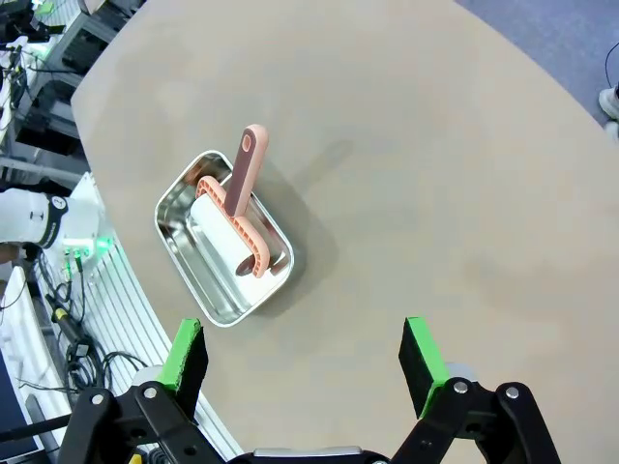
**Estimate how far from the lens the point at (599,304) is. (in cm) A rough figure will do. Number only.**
27

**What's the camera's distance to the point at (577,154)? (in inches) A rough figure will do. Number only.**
12

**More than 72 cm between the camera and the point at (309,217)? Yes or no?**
No.

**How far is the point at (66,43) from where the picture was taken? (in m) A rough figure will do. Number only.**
1.10

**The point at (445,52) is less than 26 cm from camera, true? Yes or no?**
No.

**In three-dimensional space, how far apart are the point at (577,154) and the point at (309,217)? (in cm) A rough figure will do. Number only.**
32

